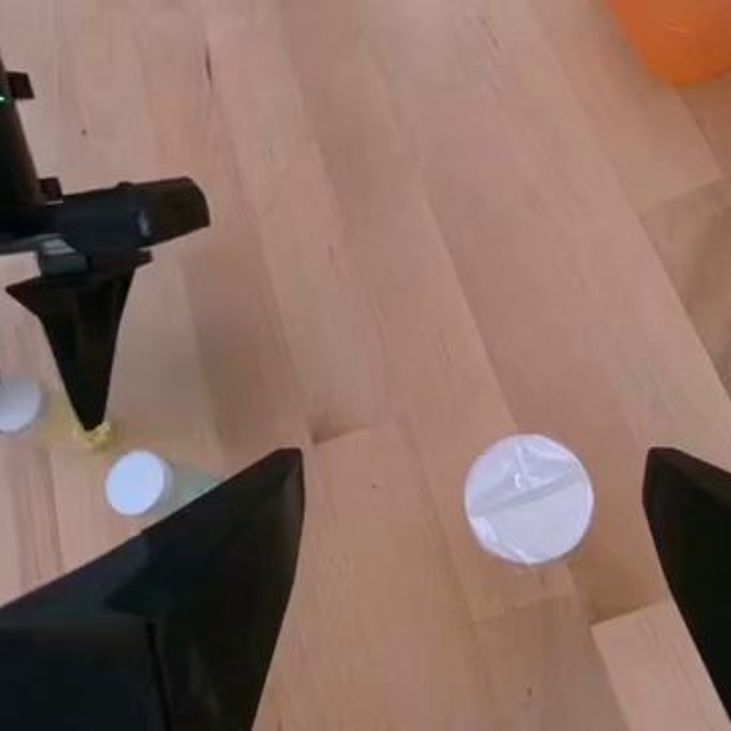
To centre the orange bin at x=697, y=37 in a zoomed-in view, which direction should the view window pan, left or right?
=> right
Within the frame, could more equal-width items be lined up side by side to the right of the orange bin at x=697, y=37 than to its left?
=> no
